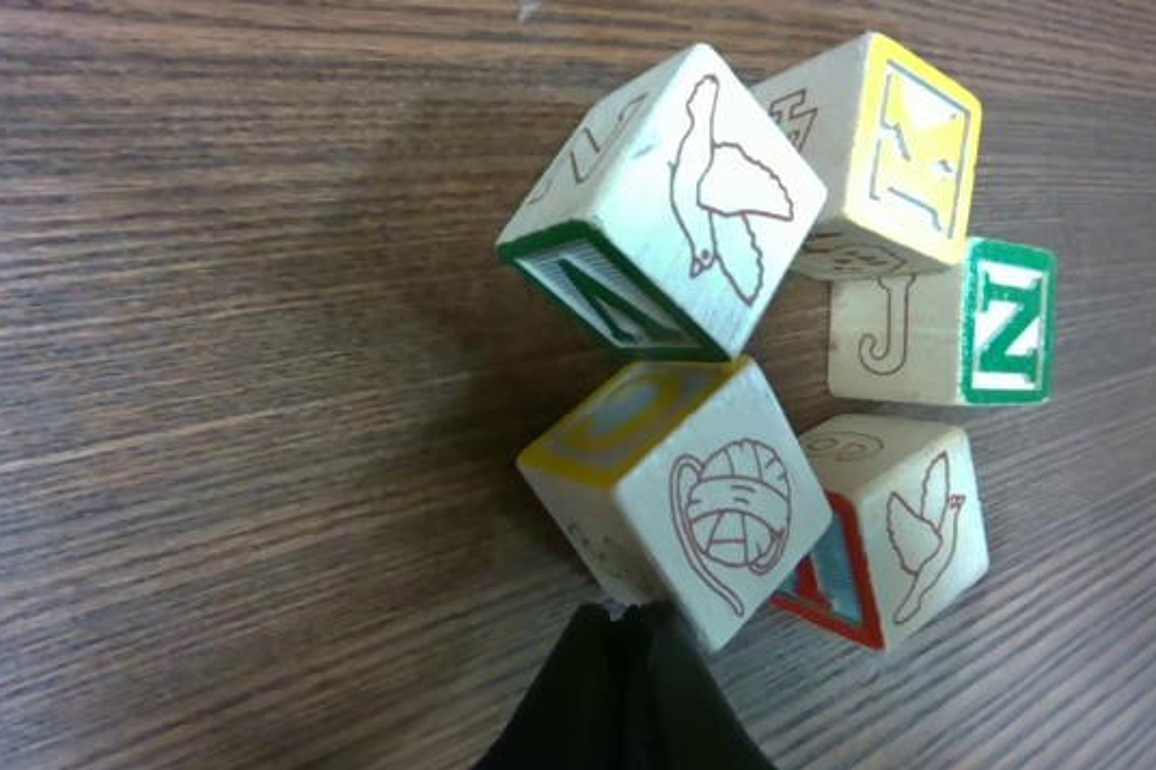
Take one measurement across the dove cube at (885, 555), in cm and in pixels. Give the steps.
Physical size ≈ 4.0 cm
Edge pixels: (869, 649), (908, 421)
Apparent size = √((908 − 869)² + (649 − 421)²) = 231 px
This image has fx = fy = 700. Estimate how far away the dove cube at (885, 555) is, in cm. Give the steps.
Distance from the camera = focal length × physical size / apparent size = 700 × 4.0 / 231 = 12.1 cm
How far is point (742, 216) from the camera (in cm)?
9.2
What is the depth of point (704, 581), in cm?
9.2
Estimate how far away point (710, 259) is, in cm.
9.0
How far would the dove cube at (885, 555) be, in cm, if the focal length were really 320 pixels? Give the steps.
Distance from the camera = focal length × physical size / apparent size = 320 × 4.0 / 231 = 5.5 cm
